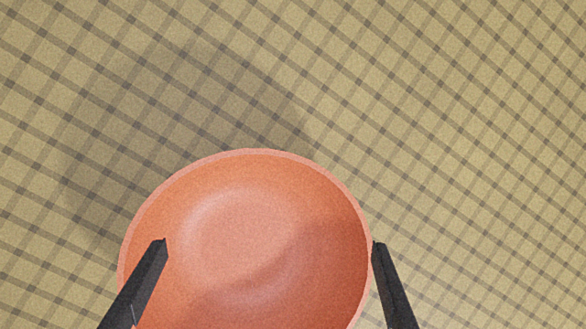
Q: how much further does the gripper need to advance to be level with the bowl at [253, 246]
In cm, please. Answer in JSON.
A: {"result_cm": 7.2}
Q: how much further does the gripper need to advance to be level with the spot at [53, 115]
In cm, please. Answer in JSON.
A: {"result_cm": 7.6}
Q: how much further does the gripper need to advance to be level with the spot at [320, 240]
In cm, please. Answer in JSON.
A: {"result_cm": 7.6}
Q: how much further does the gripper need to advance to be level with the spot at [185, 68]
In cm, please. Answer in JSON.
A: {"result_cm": 9.9}
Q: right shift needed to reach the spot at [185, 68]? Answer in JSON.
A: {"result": false}
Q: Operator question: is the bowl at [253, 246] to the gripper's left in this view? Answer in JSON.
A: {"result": true}
